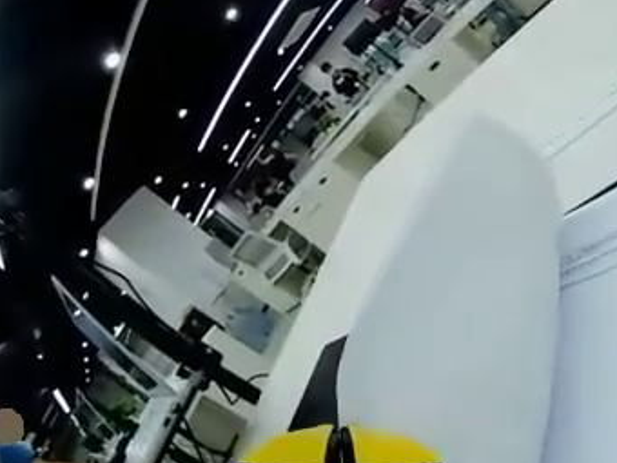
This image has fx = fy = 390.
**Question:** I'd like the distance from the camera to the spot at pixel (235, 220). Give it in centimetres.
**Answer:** About 523.3 centimetres from the camera.

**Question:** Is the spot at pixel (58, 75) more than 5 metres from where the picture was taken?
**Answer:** no

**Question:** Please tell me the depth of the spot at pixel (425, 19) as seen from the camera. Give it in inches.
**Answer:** Maybe 139.5 inches.

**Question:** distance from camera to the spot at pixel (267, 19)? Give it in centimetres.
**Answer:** The spot at pixel (267, 19) sits about 456.7 centimetres away.

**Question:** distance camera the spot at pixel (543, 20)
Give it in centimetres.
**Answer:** I'd estimate 60.6 centimetres.

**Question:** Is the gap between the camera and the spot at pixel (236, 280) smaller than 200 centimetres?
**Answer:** no

